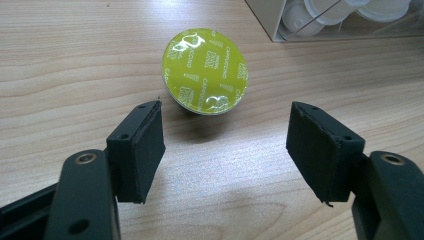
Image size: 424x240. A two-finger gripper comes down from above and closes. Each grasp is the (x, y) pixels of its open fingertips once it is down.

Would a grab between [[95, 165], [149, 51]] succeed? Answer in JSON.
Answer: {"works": false, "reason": "misses"}

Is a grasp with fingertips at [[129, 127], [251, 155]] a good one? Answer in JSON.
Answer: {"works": false, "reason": "slips"}

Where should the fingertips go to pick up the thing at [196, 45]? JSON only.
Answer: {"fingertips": [[146, 79], [255, 103]]}

